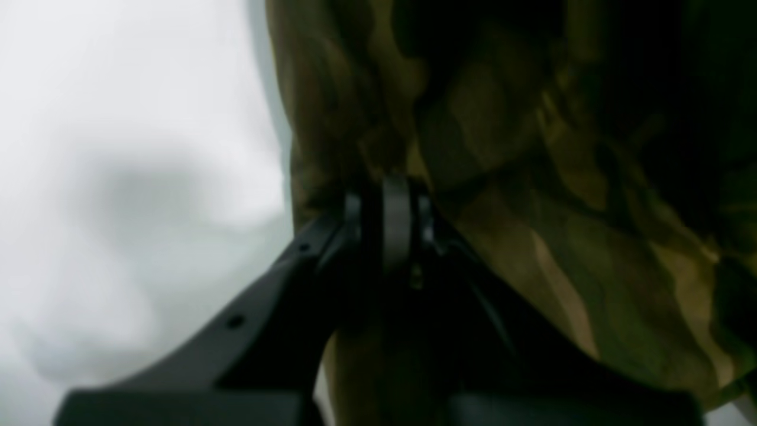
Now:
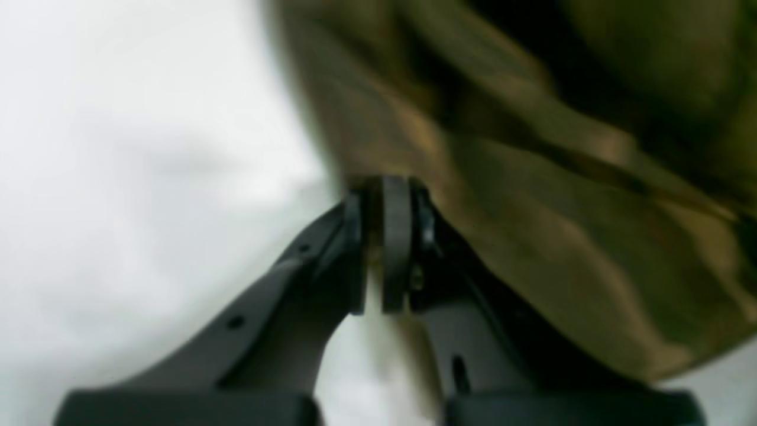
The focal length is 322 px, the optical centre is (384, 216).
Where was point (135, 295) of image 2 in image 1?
[17, 326]
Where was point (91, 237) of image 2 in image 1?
out of view
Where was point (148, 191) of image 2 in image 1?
[43, 189]
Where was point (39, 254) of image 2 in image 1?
out of view
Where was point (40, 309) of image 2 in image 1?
out of view
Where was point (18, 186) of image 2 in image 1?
out of view
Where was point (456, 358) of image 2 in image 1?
on the gripper
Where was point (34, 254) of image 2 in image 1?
out of view
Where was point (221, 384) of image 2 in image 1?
on the gripper
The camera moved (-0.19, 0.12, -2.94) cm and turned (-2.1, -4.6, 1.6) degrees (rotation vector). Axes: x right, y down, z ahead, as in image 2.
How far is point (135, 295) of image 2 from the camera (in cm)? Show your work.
In image 1: (17, 326)
Lens distortion: too large to triangulate
Depth by eye ~ 15.7 cm
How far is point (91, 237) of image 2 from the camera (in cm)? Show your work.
In image 1: out of view, so can't triangulate
Depth by eye ~ 15.9 cm
